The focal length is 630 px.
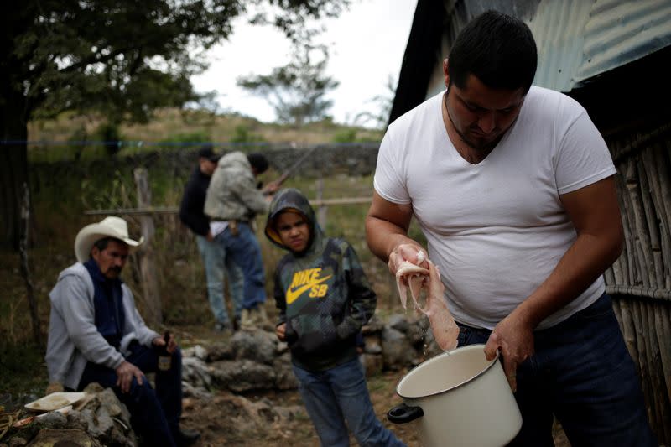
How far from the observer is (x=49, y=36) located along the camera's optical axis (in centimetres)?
873

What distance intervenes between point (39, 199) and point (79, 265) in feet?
28.6

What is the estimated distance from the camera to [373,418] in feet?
11.6

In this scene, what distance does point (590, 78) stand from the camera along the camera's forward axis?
2643 mm

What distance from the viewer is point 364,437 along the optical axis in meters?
3.48

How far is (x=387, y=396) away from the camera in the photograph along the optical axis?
567 cm

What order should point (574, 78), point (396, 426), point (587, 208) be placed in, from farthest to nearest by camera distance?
point (396, 426) → point (574, 78) → point (587, 208)

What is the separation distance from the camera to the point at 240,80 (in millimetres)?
38062

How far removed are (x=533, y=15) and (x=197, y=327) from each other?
596 centimetres

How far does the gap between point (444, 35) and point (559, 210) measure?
3.52 metres

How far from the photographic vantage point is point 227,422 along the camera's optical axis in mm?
5082

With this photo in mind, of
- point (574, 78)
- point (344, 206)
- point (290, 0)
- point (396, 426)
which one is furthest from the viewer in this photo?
point (344, 206)

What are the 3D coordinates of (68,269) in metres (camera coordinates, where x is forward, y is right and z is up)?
(4.21, -1.79, -0.31)

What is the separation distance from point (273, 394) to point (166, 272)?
316 cm

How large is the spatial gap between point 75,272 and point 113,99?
23.9 ft

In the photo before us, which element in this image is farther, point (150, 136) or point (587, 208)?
point (150, 136)

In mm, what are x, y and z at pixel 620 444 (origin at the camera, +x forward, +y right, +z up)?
(1971, 891, -693)

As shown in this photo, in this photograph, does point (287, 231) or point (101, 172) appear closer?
point (287, 231)

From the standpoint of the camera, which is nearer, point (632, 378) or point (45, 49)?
point (632, 378)

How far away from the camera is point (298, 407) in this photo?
559cm

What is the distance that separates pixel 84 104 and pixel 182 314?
14.0 ft

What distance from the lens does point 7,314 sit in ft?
21.1

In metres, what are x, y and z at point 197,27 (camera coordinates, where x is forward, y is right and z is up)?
(10.77, -2.36, 3.36)
